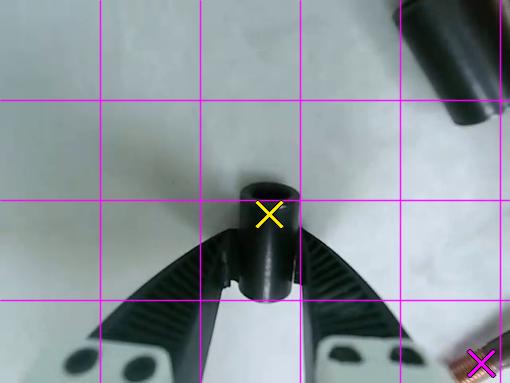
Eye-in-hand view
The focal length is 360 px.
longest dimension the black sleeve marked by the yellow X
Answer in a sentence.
I make the black sleeve marked by the yellow X about 1.8 inches.
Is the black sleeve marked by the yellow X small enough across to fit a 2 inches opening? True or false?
true
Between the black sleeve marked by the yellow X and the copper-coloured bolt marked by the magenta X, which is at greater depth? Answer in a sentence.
The more distant is the copper-coloured bolt.
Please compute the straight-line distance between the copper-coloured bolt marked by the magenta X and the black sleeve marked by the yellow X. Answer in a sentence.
That's roughly 4.8 inches.
